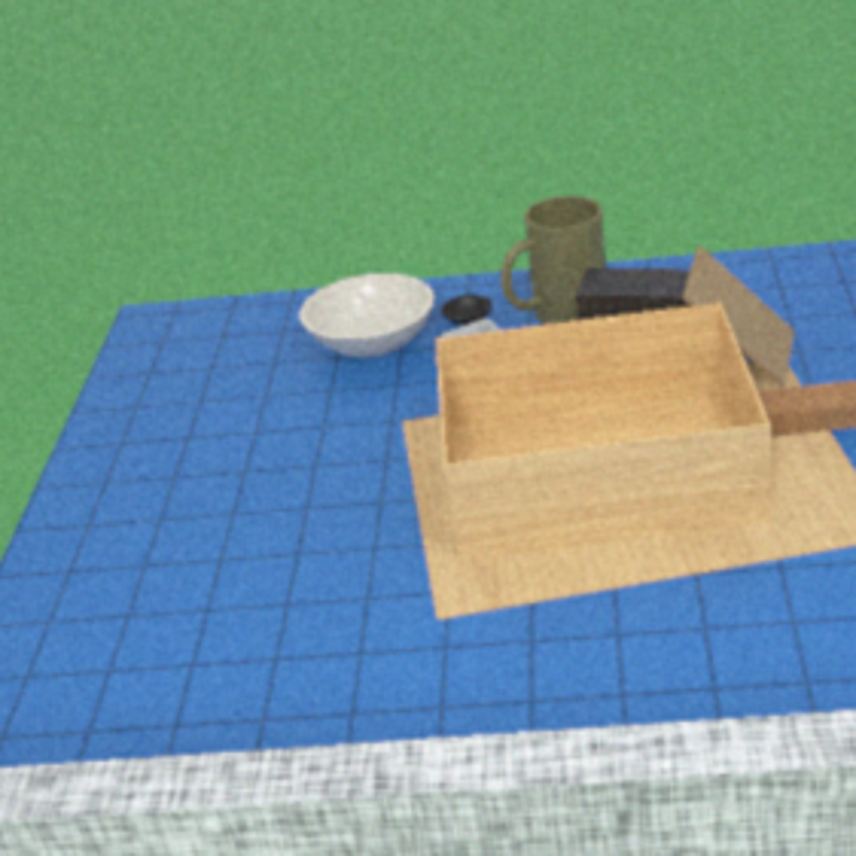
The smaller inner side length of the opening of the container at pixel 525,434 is 17.9 centimetres.
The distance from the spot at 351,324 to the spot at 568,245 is 22.9 centimetres.
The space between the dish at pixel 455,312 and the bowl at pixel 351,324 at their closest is 1.9 centimetres.
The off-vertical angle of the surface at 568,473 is 0 degrees.
